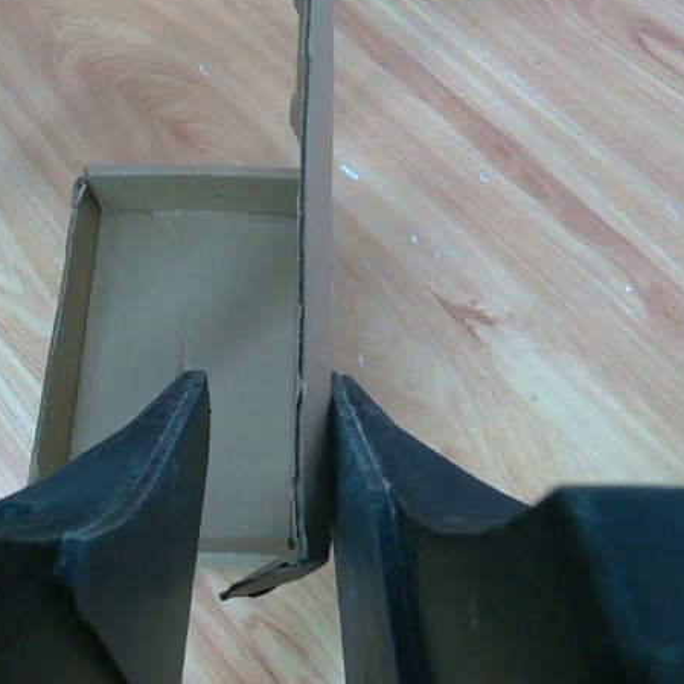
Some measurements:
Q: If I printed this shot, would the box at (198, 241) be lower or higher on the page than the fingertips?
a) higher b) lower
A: a
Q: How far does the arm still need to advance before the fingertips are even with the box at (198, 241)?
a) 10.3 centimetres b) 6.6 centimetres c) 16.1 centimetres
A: a
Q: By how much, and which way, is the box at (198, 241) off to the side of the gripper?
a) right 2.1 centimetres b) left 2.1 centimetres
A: b
